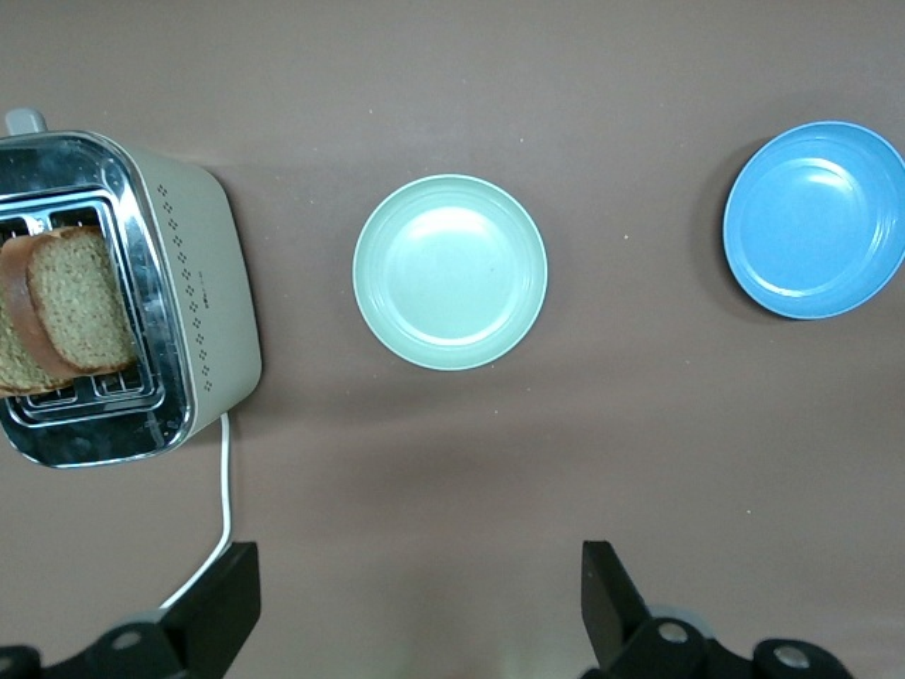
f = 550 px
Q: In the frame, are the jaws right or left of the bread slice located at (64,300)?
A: right
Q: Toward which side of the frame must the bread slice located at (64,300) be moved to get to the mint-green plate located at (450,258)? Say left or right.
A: right
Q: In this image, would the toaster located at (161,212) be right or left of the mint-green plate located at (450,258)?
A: left
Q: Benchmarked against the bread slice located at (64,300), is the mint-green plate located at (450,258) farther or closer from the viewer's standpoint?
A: farther
